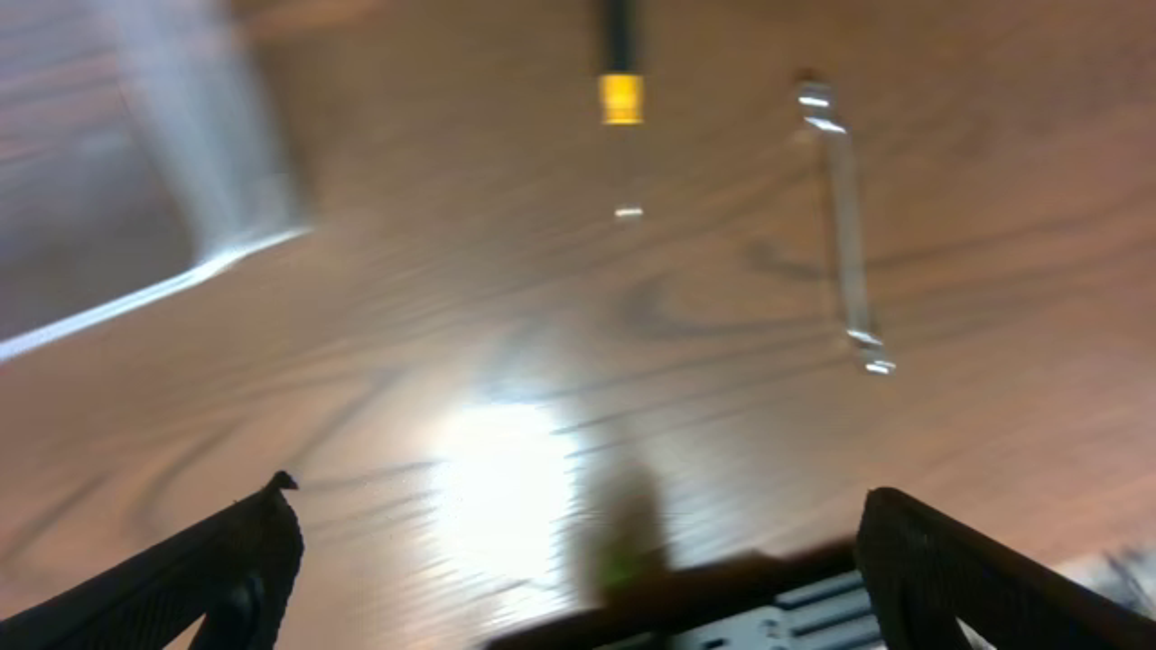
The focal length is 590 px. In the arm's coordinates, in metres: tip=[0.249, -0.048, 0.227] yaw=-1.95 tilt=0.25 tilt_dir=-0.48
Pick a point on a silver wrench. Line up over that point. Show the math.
Silver wrench: at (817, 98)
Spot straight below the gripper: (564, 308)
Gap right in the picture ≈ 0.133 m
Gap up in the picture ≈ 0.113 m
Picture right, in the arm's axes = (cos(yaw), sin(yaw)) = (cos(-1.95), sin(-1.95)) = (-0.370, -0.929)
Picture up, in the arm's axes = (-sin(yaw), cos(yaw)) = (0.929, -0.370)
Move = gap right × picture right + gap up × picture up = 0.133 × (-0.370, -0.929) + 0.113 × (0.929, -0.370) = (0.056, -0.165) m
Target = tip + move = (0.249, -0.048) + (0.056, -0.165) = (0.305, -0.213) m
Length of the move = √(0.056² + (-0.165)²) = 0.174 m
Lined up before the move (within 0.02 m)? 0.174 ≥ 0.02, so no
